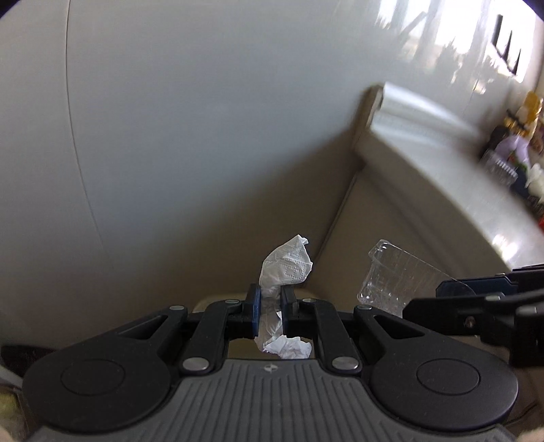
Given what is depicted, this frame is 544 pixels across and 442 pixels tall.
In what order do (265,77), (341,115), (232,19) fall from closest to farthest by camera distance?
(232,19) → (265,77) → (341,115)

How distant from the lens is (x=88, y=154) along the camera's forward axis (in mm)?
198

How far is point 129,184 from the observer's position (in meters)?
0.241

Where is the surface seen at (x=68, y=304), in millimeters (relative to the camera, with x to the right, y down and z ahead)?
(-353, 126, 326)

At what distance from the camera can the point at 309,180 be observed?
12.72 inches

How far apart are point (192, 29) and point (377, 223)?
0.288m

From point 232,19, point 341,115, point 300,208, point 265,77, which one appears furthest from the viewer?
point 300,208

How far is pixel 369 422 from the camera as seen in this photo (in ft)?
0.128

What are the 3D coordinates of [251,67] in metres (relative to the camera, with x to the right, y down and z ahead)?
(-0.017, -0.155, 0.199)

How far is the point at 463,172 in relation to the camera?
0.935 feet

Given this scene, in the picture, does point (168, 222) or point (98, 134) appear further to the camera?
point (168, 222)

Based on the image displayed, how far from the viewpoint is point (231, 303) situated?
0.098 m

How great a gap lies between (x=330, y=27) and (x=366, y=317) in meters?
0.257

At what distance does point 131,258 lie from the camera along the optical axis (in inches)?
12.33

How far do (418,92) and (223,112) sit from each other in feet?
0.874

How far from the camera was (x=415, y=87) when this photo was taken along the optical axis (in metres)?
0.258

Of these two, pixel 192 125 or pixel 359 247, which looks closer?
pixel 192 125

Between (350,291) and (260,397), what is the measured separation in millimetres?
331

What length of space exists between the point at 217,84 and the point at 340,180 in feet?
0.689

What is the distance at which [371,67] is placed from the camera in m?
0.226

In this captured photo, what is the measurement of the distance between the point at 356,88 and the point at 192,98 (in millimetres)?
181

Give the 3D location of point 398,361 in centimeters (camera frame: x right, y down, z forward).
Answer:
(3.6, 3.6, 5.7)

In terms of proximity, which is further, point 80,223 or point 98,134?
point 80,223
